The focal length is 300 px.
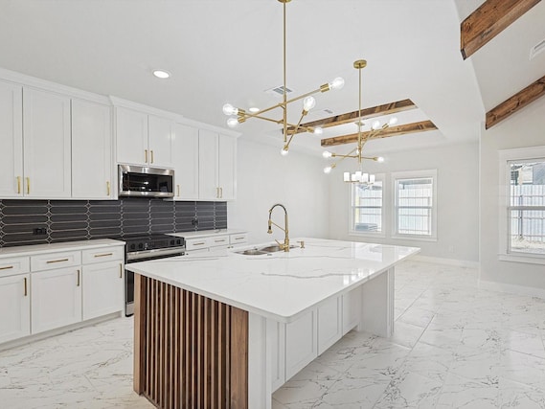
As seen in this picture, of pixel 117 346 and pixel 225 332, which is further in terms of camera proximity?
pixel 117 346

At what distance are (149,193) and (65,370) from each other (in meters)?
2.04

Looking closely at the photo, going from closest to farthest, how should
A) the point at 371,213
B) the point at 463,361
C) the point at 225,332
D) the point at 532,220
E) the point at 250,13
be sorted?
the point at 225,332, the point at 250,13, the point at 463,361, the point at 532,220, the point at 371,213

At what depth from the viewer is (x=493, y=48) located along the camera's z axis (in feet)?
8.79

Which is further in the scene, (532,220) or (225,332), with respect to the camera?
(532,220)

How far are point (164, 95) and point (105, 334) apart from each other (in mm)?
2604

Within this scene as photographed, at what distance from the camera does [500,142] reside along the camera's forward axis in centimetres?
423

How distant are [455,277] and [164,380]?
4984 mm

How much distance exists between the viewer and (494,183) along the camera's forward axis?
4.28 m

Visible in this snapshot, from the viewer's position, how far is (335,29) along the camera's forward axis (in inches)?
83.5

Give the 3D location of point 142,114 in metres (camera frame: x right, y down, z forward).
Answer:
(-1.62, -1.12, 3.77)

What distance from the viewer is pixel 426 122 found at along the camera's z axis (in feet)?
16.7

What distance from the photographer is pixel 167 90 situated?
3276 mm

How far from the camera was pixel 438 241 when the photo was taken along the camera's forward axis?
611 cm

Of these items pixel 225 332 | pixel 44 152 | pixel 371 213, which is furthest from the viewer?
pixel 371 213

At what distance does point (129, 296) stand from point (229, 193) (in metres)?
2.09

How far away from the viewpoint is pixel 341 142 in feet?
20.7

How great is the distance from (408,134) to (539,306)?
343cm

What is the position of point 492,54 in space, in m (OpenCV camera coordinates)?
(2.10, -1.43, 2.77)

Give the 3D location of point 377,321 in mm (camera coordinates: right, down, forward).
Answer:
(1047, 1158, 2914)

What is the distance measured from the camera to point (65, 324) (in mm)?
3033

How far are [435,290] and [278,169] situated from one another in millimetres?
3672

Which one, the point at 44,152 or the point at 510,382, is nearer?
the point at 510,382
